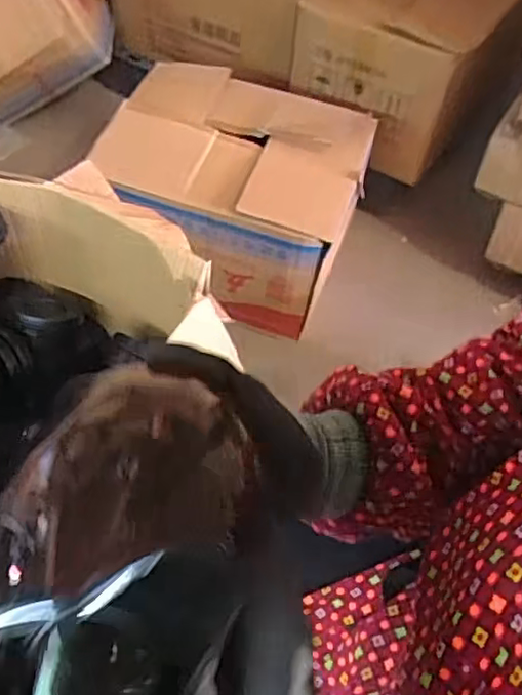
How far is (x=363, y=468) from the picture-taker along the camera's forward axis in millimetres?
388

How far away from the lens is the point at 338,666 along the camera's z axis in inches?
17.04

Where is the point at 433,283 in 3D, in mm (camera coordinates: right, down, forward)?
(468, -161, 1904)

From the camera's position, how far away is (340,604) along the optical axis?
46.6cm

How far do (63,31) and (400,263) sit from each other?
4.086ft

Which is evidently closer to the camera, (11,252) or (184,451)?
(184,451)

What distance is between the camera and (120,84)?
7.680 feet

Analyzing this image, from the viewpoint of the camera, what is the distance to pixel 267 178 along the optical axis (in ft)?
5.07

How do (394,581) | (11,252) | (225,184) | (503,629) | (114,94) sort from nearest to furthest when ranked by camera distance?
1. (503,629)
2. (394,581)
3. (11,252)
4. (225,184)
5. (114,94)

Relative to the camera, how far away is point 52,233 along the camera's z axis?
3.253 ft

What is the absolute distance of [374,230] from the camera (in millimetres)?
1924

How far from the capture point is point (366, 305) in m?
1.86

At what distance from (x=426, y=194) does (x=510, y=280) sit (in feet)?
1.11

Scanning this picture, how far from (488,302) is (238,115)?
2.796 feet

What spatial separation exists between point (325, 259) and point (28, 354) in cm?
80.2

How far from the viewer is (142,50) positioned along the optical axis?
221.3cm

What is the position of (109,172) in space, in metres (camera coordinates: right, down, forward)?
(-0.379, -0.416, 1.592)

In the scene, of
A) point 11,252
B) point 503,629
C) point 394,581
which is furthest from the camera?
point 11,252

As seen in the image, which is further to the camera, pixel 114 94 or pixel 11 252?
pixel 114 94

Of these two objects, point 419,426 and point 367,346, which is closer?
point 419,426

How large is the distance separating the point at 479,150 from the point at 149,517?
197.0 cm

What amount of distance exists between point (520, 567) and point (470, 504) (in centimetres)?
7.5

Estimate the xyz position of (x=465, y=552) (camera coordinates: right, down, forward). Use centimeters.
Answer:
(10.1, 10.4, 32.4)
